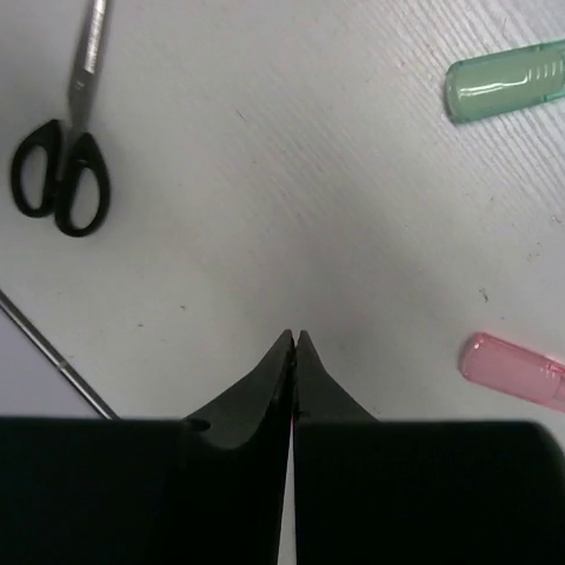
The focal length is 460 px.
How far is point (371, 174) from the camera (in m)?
0.238
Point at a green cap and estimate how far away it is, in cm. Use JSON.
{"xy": [491, 85], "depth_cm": 20.9}
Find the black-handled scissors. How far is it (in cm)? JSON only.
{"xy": [72, 152], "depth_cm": 26.3}
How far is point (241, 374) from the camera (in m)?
0.292
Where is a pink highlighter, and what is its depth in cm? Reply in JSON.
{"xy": [496, 364], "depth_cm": 24.4}
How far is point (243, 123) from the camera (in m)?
0.243
